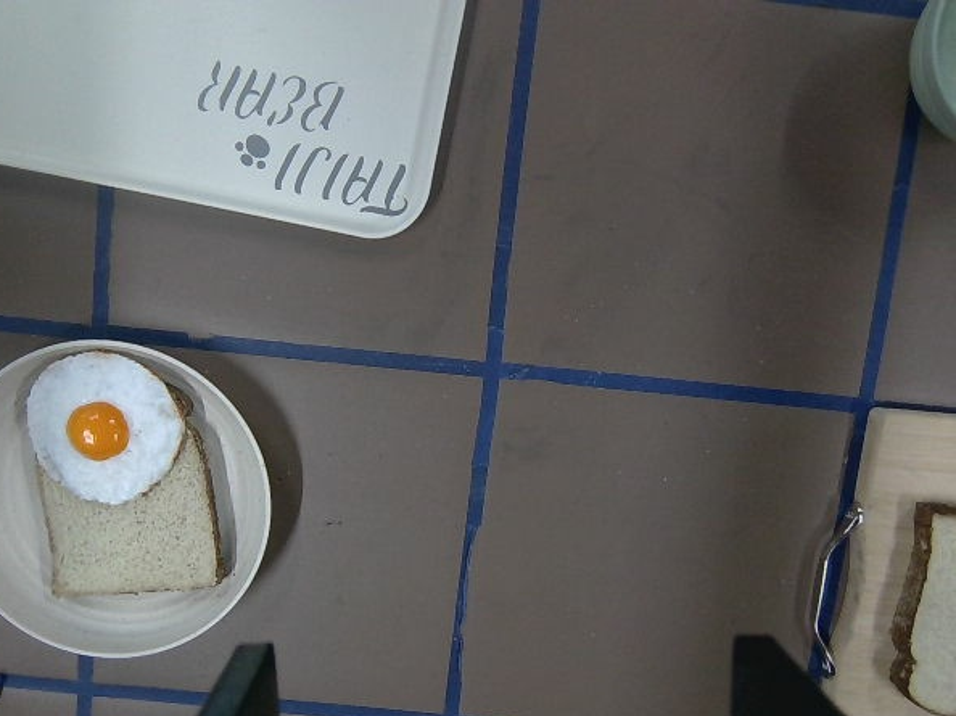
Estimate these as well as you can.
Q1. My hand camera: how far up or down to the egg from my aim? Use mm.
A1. 8 mm up.

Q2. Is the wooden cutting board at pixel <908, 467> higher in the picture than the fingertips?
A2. Yes.

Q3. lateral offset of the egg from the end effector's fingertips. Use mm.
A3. 215 mm to the left.

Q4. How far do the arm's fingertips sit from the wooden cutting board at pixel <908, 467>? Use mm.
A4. 413 mm.

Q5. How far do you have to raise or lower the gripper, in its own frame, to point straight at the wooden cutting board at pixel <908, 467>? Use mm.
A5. 27 mm down.

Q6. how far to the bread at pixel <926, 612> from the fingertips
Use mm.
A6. 425 mm.

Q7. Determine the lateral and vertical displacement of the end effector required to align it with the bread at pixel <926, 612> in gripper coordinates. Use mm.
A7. 287 mm to the right and 116 mm down.

